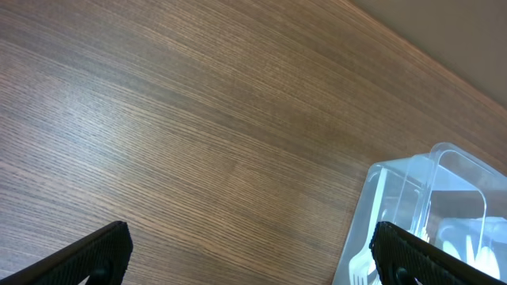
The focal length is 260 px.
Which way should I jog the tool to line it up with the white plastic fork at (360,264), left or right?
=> I'd say right.
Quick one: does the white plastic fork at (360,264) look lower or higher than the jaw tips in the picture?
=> In the picture, the white plastic fork at (360,264) appears lower than the jaw tips.
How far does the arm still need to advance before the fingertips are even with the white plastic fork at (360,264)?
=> It's 14.3 cm.
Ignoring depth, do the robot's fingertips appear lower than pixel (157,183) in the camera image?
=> Yes.
